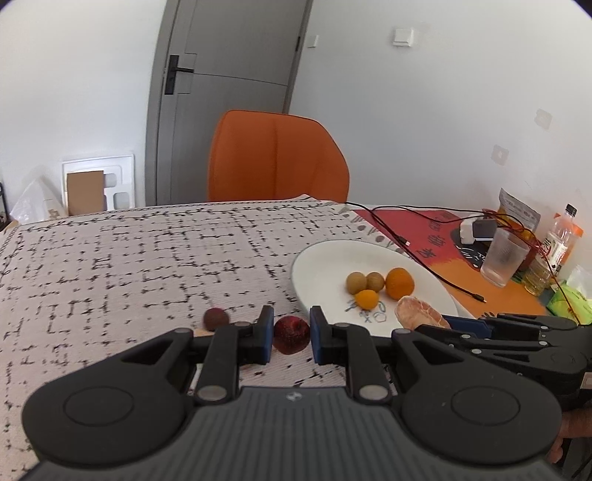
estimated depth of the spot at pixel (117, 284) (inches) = 10.4
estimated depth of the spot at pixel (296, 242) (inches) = 16.5
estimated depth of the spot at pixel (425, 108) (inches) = 33.7
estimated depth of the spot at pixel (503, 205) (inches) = 23.6
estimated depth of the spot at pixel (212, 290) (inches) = 11.5
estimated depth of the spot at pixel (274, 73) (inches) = 58.6
